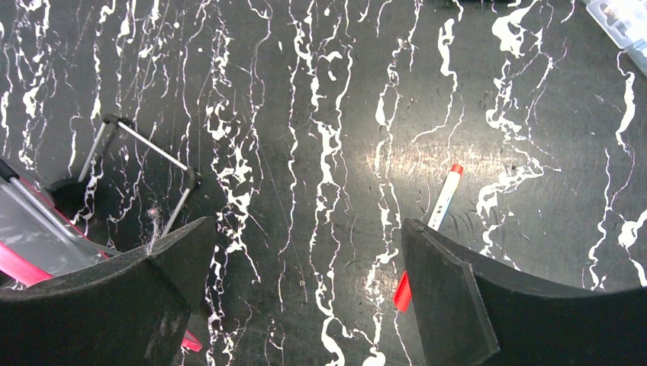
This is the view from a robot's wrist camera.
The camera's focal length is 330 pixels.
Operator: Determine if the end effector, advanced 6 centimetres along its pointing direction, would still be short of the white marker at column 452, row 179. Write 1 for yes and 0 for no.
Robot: 1
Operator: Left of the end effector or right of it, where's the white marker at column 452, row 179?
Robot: Right.
